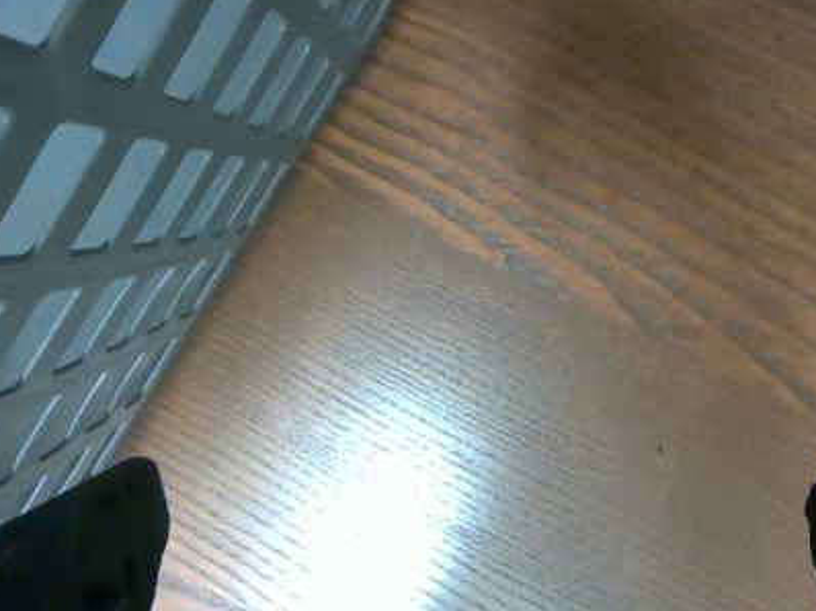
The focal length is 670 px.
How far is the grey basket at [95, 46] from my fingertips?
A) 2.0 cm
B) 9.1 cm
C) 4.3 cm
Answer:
B
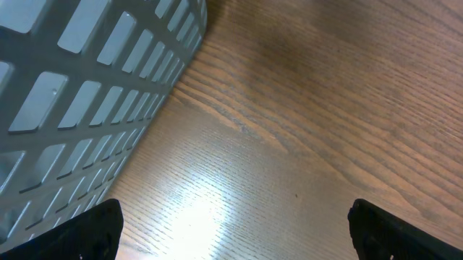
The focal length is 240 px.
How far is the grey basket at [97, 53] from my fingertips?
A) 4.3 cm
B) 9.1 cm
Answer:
B
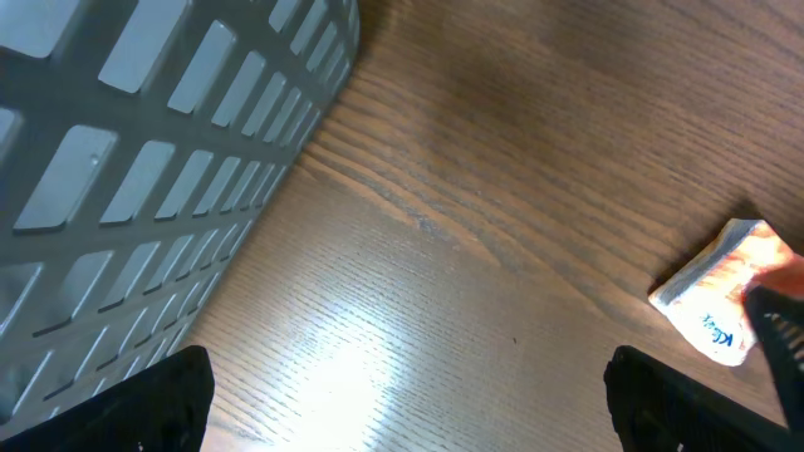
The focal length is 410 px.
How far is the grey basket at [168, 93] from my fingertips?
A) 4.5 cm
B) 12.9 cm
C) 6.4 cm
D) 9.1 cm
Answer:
D
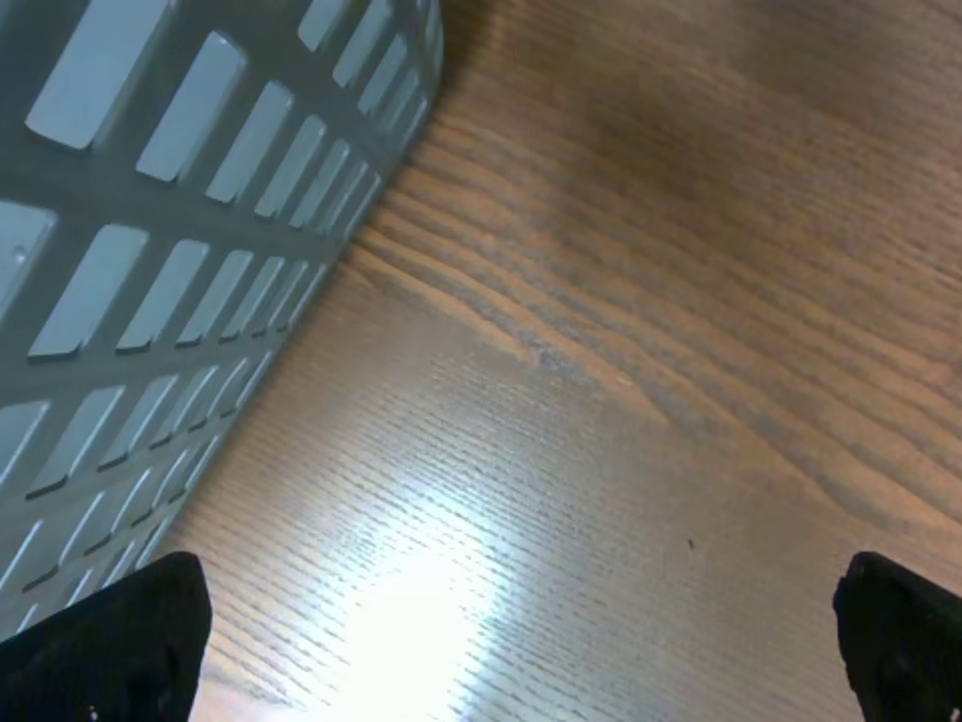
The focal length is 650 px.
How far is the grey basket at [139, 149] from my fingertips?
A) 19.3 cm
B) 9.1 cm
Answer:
B
